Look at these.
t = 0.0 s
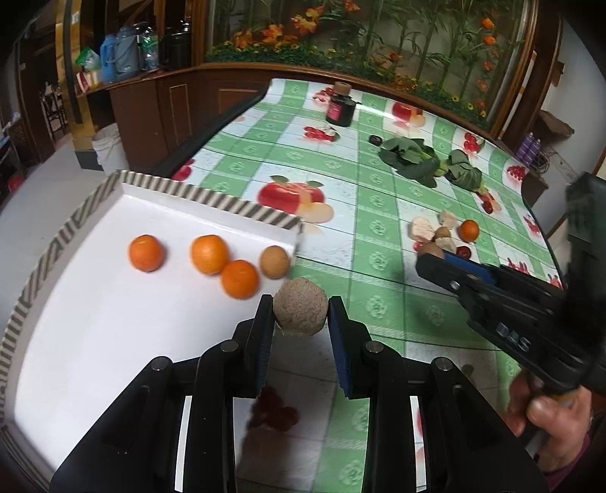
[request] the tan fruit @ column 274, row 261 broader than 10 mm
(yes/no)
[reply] Yes
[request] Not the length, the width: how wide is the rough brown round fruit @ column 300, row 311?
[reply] 27 mm
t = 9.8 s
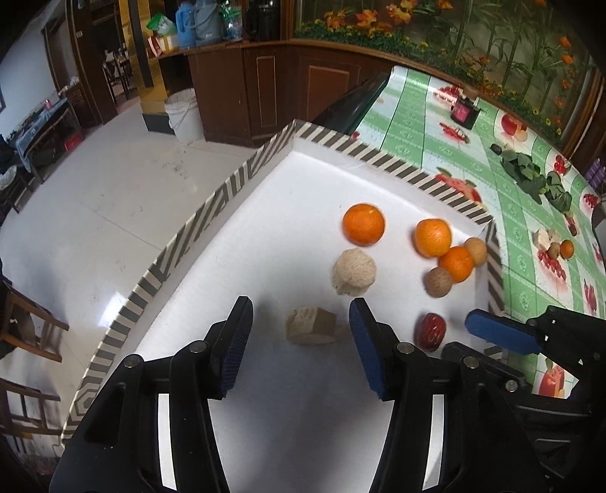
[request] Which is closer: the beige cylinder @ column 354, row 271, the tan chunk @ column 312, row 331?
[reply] The tan chunk
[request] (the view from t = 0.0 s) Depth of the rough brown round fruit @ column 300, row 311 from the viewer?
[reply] 108 mm
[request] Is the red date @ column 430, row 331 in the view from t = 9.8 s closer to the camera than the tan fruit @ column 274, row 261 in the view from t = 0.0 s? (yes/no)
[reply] Yes
